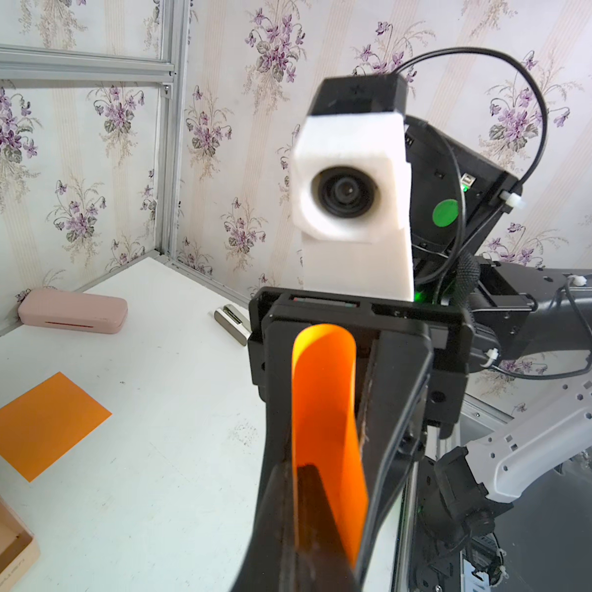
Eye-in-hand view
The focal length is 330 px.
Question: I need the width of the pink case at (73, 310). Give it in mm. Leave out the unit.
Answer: 72

